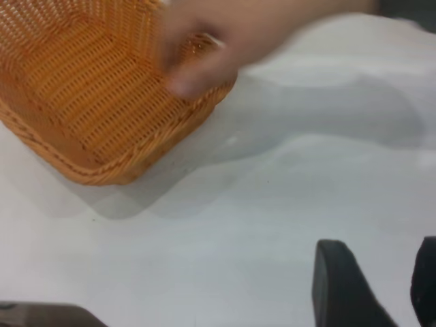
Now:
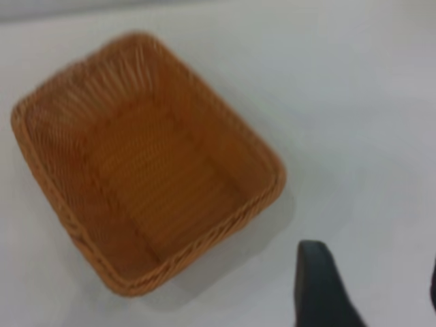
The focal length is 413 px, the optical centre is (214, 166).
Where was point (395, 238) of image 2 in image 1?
[305, 156]
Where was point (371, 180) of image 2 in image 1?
[290, 108]
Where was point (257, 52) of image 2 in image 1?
out of view
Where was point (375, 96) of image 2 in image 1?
[301, 38]
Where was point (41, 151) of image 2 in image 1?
out of view
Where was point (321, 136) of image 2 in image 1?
[250, 67]
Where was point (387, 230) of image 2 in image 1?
[300, 150]
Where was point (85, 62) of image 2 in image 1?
out of view
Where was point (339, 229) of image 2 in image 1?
[258, 147]
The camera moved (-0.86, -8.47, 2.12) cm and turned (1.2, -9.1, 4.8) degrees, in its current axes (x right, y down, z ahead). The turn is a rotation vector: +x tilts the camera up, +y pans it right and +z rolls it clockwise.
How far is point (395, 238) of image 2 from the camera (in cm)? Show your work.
Match in image 1: (305, 156)
Lens distortion: small
Corrected for the turn = (305, 156) rotated by (-1.2, 9.1, -4.8) degrees = (376, 154)
Parallax in y = 154 - 238 = -84 px
Pixels from centre = 154 - 166 = -12 px
Depth = (focal length × move down - pixels from centre × move ahead) / parallax = (413 × (-8.47) - (-12) × 2.12) / (-84) = (-3498.11 - (-25.44)) / (-84) = -3472.67 / (-84) = 41.3 cm
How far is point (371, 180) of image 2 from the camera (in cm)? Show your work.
Match in image 1: (290, 108)
Lens distortion: small
Corrected for the turn = (290, 108) rotated by (-1.2, 9.1, -4.8) degrees = (355, 105)
Parallax in y = 105 - 180 = -75 px
Pixels from centre = 105 - 166 = -61 px
Depth = (focal length × move down - pixels from centre × move ahead) / parallax = (413 × (-8.47) - (-61) × 2.12) / (-75) = (-3498.11 - (-129.32)) / (-75) = -3368.79 / (-75) = 44.9 cm
